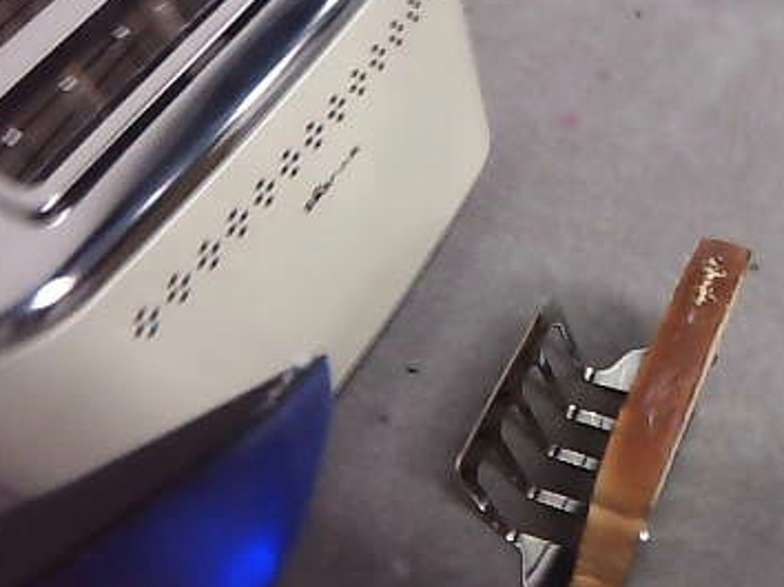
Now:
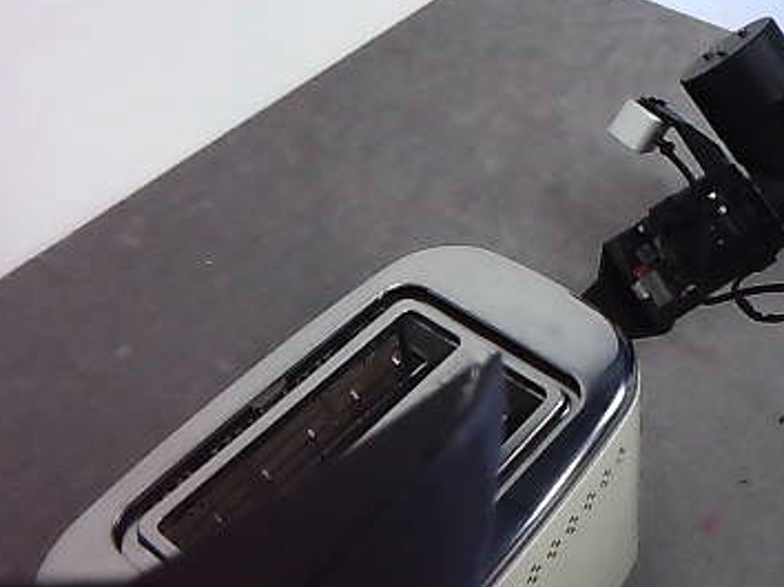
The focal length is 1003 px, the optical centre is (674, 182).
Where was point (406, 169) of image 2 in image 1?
out of view
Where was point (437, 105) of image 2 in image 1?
out of view
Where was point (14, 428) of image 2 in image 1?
out of view
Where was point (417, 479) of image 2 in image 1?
on the gripper
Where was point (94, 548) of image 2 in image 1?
out of view
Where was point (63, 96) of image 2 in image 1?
out of view
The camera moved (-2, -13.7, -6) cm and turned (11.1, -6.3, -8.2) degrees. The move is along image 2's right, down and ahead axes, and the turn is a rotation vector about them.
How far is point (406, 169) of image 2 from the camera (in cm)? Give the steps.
Same point in image 1: out of view, so can't triangulate
Depth ≈ 83.8 cm
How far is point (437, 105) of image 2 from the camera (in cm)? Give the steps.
Same point in image 1: out of view, so can't triangulate
Depth ≈ 90.5 cm
